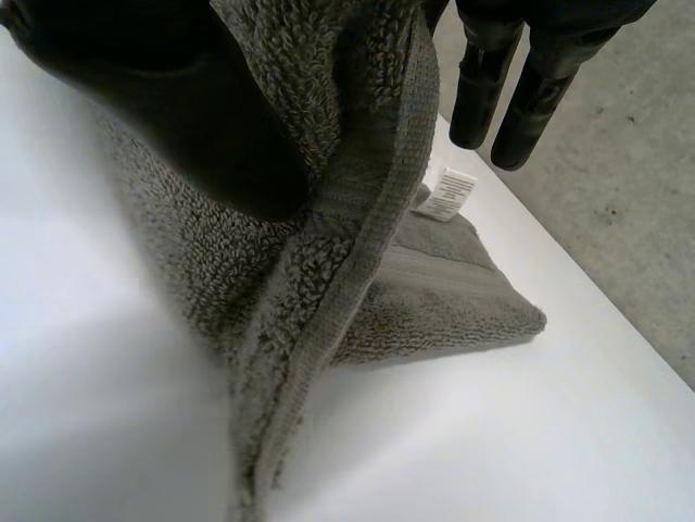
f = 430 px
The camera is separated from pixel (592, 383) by 39.0 centimeters.
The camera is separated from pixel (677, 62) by 50.3 centimeters.
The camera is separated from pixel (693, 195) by 50.0 centimeters.
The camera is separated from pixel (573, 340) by 42.6 centimeters.
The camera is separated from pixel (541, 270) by 49.9 centimeters.
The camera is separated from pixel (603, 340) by 46.3 centimeters.
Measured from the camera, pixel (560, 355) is 39.4 centimeters away.
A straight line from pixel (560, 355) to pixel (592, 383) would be 3.8 centimeters long.
